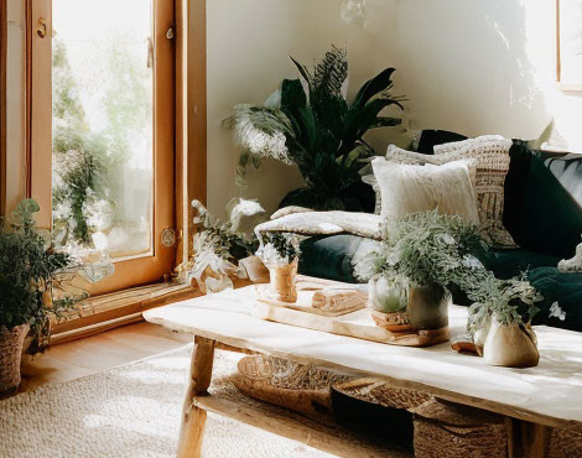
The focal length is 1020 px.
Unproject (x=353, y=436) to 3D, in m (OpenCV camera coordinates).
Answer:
(0.16, 0.54, 2.65)

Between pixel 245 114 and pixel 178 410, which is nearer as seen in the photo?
pixel 178 410

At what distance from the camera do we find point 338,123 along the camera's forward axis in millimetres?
4874

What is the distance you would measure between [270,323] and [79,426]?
0.90m

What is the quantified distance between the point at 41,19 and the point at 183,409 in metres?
1.92

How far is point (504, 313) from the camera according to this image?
8.16 feet

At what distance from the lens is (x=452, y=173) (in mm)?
4229

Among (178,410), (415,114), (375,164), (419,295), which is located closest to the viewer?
(419,295)

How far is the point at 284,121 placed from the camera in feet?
16.0

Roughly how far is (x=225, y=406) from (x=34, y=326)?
1221mm

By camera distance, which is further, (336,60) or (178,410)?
(336,60)

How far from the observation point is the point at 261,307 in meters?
3.03

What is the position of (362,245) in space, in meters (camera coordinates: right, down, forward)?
(0.29, 0.07, 4.15)

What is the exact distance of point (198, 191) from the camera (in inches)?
196

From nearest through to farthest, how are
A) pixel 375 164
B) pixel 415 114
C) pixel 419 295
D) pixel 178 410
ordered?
pixel 419 295 < pixel 178 410 < pixel 375 164 < pixel 415 114

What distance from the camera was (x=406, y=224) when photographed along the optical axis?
2.78m

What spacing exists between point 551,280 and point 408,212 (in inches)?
27.8

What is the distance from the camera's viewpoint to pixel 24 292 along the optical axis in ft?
12.2

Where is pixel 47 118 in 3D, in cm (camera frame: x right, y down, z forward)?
(-101, -46, 420)

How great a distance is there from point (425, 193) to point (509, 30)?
113 centimetres

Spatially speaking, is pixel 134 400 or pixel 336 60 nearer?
pixel 134 400

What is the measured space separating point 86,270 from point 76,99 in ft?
2.56

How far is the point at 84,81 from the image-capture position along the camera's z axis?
175 inches
